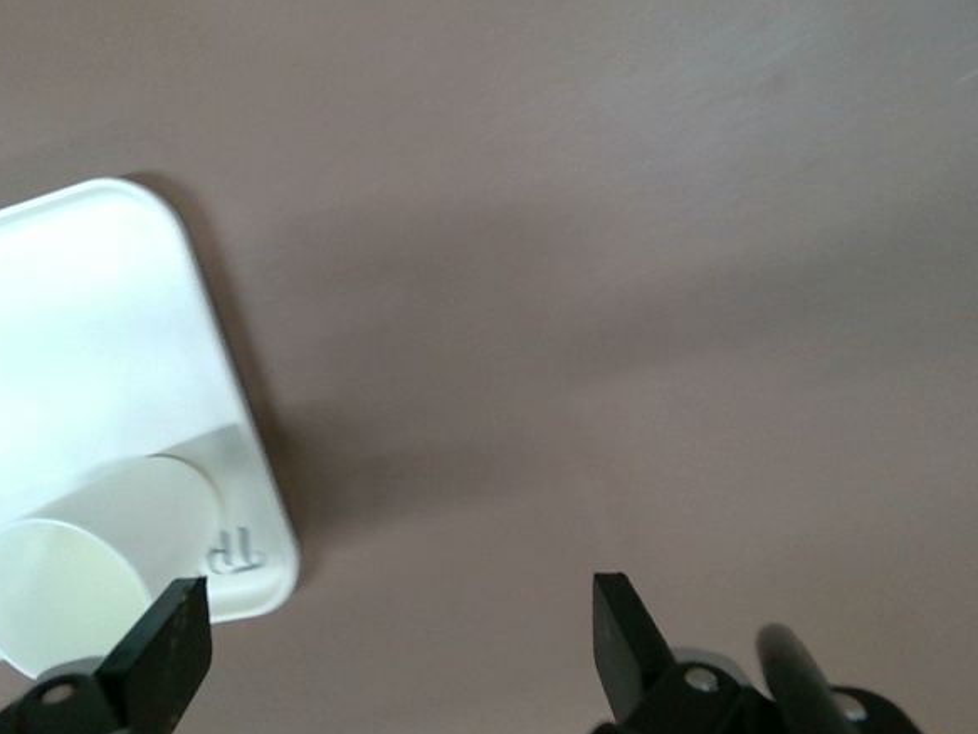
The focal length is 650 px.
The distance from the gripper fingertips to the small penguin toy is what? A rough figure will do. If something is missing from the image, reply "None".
None
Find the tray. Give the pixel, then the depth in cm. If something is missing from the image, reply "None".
(54,348), 31 cm
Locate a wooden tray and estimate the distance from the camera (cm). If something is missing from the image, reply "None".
None
